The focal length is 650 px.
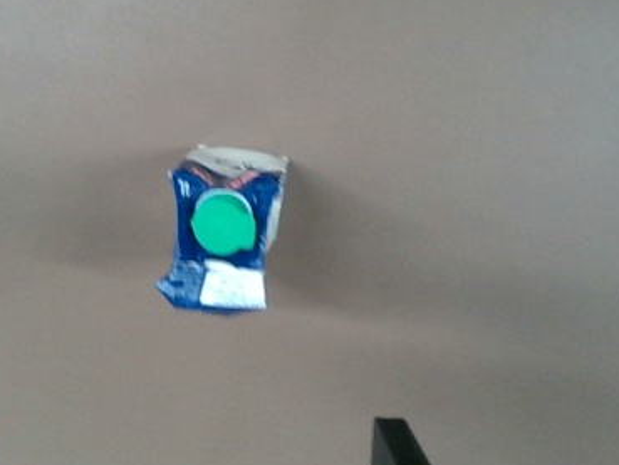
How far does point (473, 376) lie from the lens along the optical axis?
0.577m

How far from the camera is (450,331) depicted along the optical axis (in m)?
0.569

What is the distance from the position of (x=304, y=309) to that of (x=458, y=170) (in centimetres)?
17.2

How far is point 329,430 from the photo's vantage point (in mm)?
584

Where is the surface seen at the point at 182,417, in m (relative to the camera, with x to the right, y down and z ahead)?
(-0.114, 0.164, 0.578)

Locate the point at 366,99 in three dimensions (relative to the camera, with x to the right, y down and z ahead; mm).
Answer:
(45, -107, 529)

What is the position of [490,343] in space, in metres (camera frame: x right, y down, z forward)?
(0.150, 0.092, 0.572)

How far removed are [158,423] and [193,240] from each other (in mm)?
288

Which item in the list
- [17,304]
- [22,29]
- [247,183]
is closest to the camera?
[247,183]

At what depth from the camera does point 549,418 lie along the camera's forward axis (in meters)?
0.586

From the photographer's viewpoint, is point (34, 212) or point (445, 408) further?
point (445, 408)

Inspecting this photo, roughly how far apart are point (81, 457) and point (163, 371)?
0.382ft

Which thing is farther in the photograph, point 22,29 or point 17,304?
point 17,304

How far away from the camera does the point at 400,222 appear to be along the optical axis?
0.549 meters

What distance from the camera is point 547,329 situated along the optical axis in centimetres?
57.1

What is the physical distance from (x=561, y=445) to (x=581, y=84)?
0.998 ft

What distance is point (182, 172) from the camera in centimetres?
35.8

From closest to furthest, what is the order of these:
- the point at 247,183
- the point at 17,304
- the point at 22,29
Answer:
the point at 247,183 → the point at 22,29 → the point at 17,304

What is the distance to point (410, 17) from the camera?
517 millimetres

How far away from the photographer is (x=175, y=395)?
0.574 metres

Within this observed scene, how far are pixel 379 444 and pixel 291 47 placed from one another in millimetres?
421

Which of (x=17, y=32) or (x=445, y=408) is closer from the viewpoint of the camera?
(x=17, y=32)

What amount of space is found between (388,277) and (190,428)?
0.221 metres
